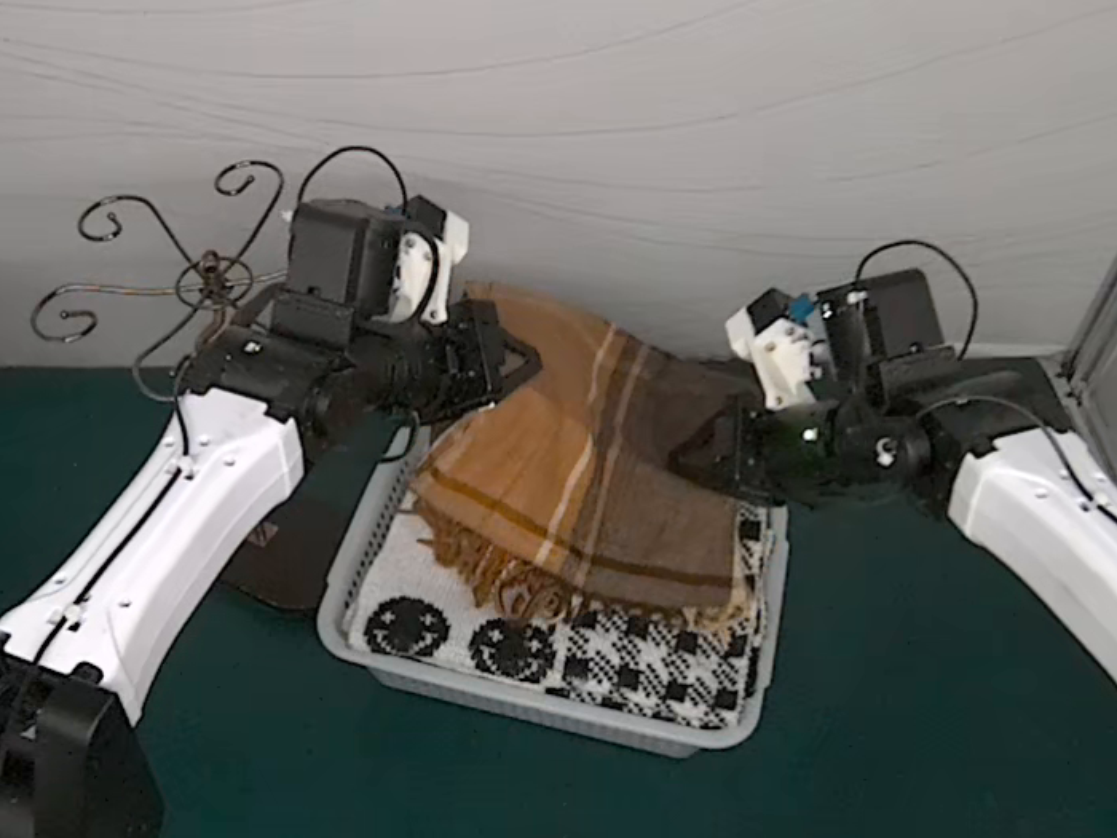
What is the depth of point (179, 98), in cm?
101.5
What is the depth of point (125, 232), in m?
0.875
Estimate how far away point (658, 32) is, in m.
0.989
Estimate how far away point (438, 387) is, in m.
0.748
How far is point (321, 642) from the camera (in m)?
0.905
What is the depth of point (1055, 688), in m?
0.996
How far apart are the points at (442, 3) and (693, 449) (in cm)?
43.4
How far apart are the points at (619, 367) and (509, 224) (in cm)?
29.9
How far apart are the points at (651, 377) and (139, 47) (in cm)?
52.3
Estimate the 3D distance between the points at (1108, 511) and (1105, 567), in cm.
3.7
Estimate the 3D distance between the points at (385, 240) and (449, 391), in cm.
11.8
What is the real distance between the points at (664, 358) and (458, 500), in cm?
21.2
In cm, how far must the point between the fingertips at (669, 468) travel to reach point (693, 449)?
3.2
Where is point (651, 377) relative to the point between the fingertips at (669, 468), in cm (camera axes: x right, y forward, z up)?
-0.8, 3.6, 7.0
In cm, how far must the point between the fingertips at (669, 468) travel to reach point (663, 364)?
8.9
